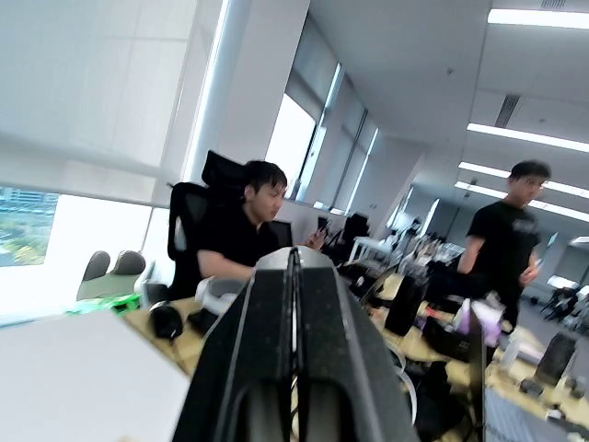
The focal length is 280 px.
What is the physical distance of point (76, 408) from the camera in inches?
13.92

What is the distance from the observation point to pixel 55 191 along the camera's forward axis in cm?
123.1

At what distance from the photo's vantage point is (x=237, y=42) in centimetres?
139.1

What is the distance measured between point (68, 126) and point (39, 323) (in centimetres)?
106.3

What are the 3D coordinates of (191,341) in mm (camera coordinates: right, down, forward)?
(-211, 215, 575)

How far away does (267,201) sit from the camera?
3.740ft

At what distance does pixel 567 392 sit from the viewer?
0.97m

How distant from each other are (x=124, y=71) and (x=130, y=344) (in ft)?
4.28

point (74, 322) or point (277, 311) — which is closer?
point (277, 311)

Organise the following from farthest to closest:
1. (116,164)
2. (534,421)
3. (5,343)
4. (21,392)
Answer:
(116,164) > (534,421) > (5,343) > (21,392)

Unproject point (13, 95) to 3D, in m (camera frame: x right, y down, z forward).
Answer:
(-1.025, -0.516, 0.993)

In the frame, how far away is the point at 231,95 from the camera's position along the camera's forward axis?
1.45m

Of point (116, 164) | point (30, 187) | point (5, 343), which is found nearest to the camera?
point (5, 343)

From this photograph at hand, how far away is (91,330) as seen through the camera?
50.1 cm

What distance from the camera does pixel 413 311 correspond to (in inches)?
39.38

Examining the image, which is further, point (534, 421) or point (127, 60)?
point (127, 60)

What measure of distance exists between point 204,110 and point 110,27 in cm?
48.8

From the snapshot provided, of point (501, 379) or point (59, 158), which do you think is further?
point (59, 158)

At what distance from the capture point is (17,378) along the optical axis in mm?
363

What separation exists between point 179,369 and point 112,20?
4.699ft

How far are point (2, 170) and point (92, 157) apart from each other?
0.33 m

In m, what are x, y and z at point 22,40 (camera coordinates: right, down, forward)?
(-0.962, -0.696, 0.952)

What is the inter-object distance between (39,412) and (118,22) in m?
1.47
